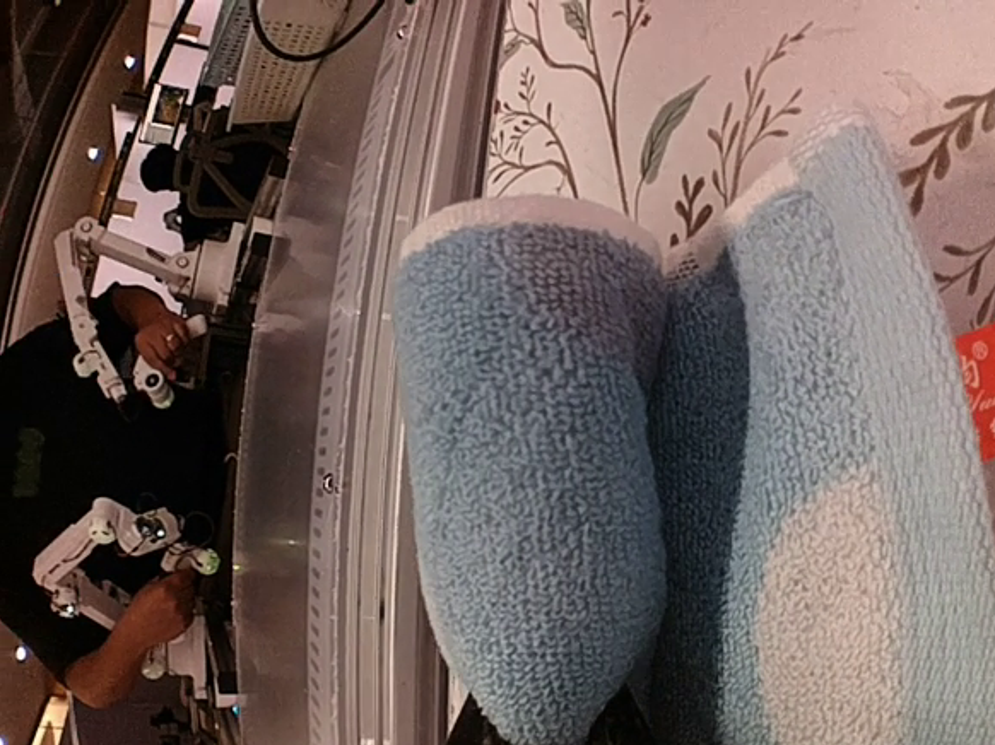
Figure out whether the blue spotted towel near (787, 417) lies left or right of the hand.
Answer: Right
Report the depth value at the blue spotted towel near (787, 417).
Answer: 7.4 cm
tell me up or down in the wrist image to point at the blue spotted towel near (787, 417)
Answer: Up
